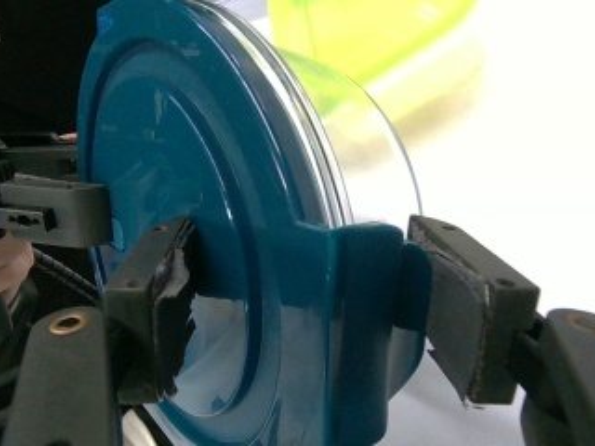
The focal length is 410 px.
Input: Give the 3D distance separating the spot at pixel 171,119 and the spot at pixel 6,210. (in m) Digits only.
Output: 0.092
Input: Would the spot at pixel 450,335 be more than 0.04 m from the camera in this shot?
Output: yes
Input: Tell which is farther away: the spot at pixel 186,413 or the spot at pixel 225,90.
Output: spot at pixel 186,413
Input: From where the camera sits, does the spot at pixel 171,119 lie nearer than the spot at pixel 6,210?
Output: yes
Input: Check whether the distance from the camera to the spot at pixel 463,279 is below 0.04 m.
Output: no
